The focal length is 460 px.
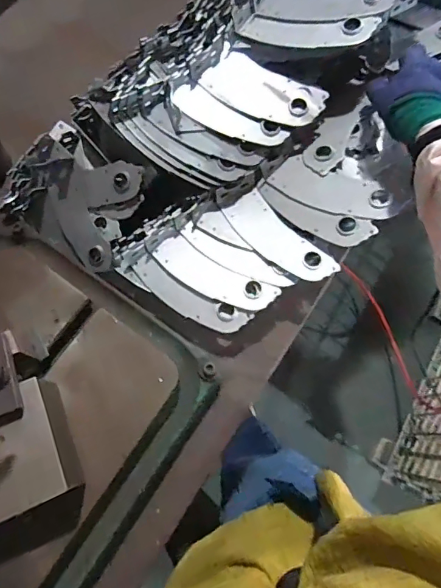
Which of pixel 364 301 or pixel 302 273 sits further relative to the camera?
pixel 364 301

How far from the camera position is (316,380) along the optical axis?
1.38 m

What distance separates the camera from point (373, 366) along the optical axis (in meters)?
1.38

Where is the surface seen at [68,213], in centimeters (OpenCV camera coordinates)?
(-22.2, -11.9, 64.1)

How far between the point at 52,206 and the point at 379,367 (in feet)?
3.48

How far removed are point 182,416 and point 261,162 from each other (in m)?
0.35

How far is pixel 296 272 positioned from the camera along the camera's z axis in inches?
23.72

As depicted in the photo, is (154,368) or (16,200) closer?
(154,368)

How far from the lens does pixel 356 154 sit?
632 mm

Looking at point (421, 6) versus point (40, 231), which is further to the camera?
point (421, 6)

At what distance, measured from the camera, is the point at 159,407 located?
0.56 m

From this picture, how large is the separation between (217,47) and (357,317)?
3.125 feet

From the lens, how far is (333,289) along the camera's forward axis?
4.509 ft

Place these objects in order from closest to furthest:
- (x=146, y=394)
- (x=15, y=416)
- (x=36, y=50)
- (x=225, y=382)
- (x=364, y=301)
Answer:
(x=15, y=416) < (x=146, y=394) < (x=225, y=382) < (x=36, y=50) < (x=364, y=301)

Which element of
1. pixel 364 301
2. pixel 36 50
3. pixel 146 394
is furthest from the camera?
pixel 364 301

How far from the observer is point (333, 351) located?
1379 mm

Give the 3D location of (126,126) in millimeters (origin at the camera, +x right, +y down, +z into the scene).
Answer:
(-128, -229, 590)

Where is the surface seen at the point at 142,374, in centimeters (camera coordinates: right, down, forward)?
(-9.7, 9.5, 56.6)

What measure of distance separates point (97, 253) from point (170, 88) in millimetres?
252

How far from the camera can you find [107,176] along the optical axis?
608mm

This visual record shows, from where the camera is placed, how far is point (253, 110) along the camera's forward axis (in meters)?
0.62

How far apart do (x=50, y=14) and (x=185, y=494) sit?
796 mm

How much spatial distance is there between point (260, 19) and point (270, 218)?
27.7 centimetres
